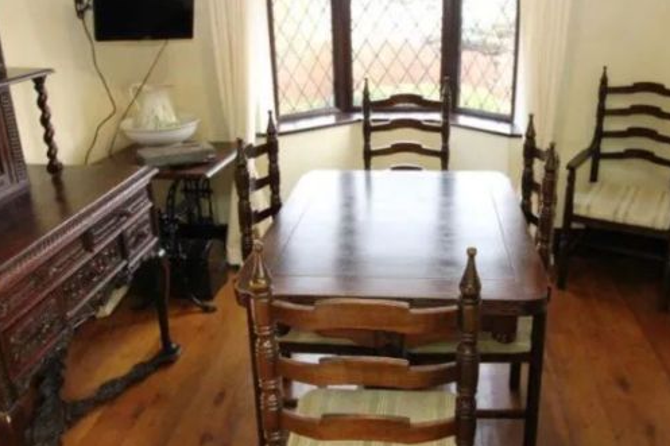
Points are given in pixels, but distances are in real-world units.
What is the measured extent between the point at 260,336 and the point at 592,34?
268 cm

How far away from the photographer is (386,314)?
3.67ft

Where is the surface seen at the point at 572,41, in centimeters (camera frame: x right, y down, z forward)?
(128, -98, 303)

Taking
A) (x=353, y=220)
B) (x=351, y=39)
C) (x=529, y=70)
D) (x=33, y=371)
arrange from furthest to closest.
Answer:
(x=351, y=39)
(x=529, y=70)
(x=353, y=220)
(x=33, y=371)

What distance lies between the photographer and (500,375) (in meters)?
2.45

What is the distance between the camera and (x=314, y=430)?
3.91 ft

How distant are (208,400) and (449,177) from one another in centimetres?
133

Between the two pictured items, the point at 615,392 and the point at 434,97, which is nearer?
the point at 615,392

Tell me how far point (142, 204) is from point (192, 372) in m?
0.76

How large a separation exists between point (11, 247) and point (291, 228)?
813 millimetres

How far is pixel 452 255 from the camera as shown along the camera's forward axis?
5.96ft

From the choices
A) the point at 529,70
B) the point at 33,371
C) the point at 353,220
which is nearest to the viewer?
the point at 33,371

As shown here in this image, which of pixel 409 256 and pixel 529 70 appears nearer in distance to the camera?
pixel 409 256

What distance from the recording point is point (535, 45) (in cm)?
295

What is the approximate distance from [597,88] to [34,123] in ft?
9.08

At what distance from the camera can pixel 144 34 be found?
2896mm

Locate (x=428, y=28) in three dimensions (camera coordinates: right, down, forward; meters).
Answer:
(0.59, -1.23, 3.63)

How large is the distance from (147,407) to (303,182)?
1074 mm

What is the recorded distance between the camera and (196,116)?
3433mm

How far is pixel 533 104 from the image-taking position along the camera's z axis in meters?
3.03

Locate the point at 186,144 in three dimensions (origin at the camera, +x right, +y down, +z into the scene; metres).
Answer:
(-0.71, -0.39, 2.98)

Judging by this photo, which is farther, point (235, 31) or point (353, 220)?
point (235, 31)

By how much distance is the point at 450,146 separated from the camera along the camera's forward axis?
363 centimetres
